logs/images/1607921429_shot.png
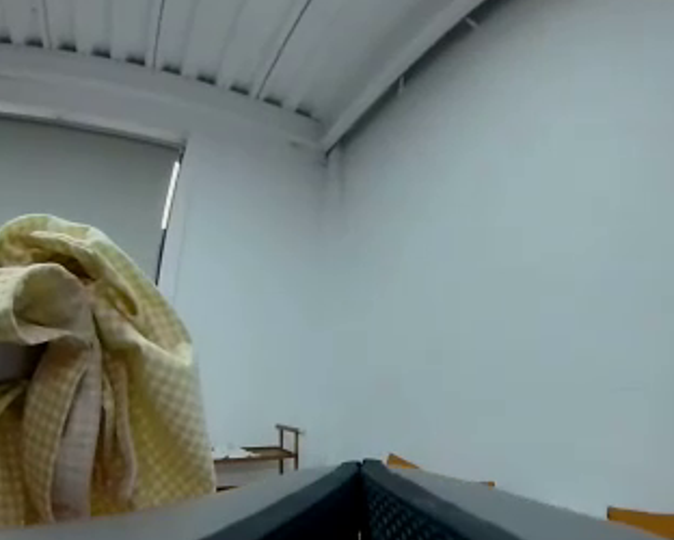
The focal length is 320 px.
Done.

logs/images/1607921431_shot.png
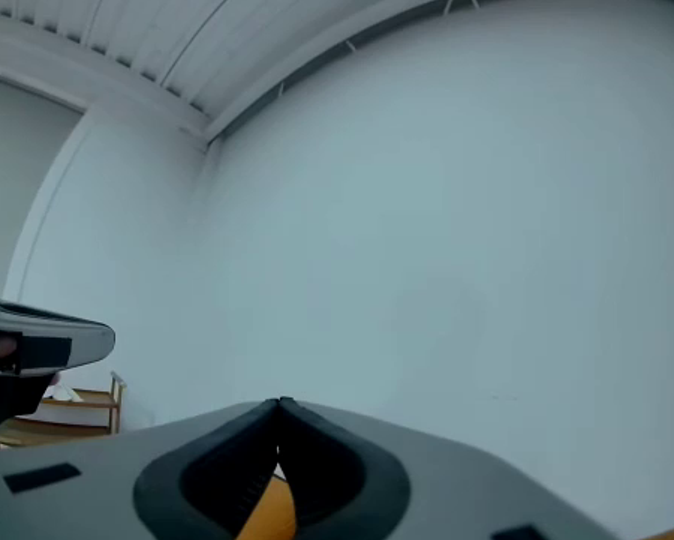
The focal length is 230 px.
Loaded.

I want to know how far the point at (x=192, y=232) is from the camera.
about 1.29 m
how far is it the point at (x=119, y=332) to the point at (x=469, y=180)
about 1.75 m
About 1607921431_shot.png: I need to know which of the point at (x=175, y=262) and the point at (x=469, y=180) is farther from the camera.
the point at (x=175, y=262)
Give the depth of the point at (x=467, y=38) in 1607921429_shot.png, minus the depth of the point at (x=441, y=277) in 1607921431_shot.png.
0.81 m
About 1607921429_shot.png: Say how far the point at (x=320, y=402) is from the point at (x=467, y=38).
about 2.16 m
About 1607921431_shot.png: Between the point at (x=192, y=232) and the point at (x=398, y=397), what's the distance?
about 1.47 m
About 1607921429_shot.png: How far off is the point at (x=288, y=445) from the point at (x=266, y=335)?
about 0.63 m
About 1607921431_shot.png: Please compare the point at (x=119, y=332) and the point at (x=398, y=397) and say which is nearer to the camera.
the point at (x=398, y=397)
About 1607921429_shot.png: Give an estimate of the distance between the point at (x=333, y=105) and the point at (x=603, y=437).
about 2.27 m
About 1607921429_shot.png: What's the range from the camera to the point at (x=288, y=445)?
about 1.64 m
